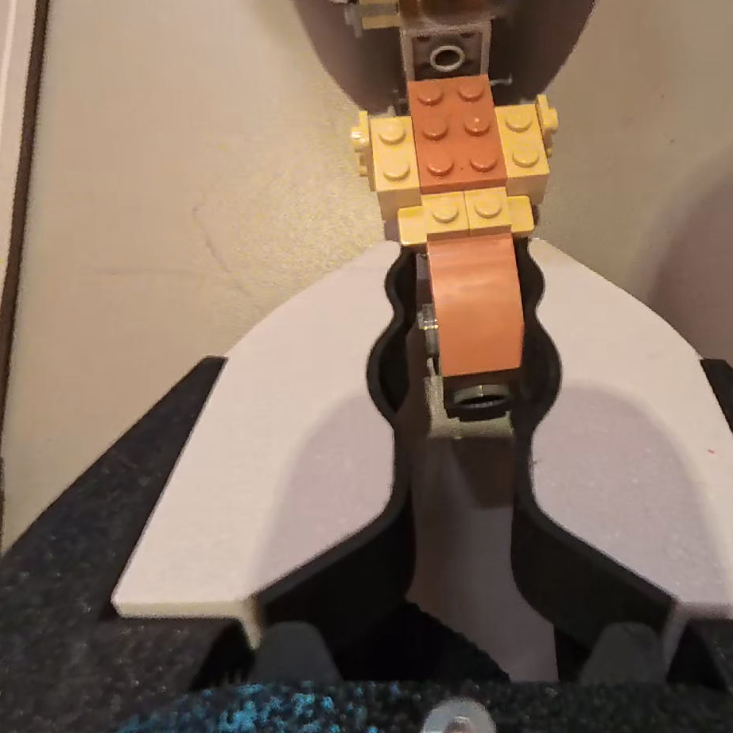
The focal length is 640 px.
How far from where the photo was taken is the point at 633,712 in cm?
5.1

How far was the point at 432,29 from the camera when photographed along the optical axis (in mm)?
111

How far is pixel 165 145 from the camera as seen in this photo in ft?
0.547

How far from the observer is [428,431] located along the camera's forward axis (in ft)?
0.532

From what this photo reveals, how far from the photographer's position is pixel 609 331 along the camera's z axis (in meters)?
0.094

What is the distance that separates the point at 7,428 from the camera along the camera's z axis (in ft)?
0.565

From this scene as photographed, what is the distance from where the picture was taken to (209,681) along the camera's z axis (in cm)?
6.5
